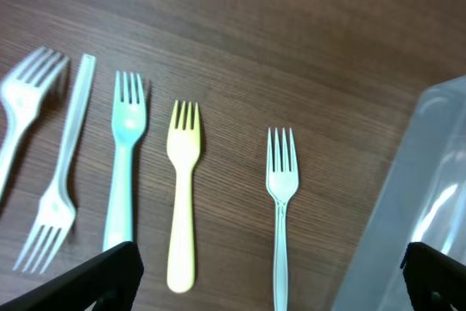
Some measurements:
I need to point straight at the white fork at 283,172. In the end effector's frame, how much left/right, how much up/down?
right by 0.8 cm and down by 4.6 cm
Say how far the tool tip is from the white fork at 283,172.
14.7 cm
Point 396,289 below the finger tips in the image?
yes
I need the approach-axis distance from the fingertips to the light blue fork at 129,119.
14.0 cm
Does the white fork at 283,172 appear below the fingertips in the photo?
no
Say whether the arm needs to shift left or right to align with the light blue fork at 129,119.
left
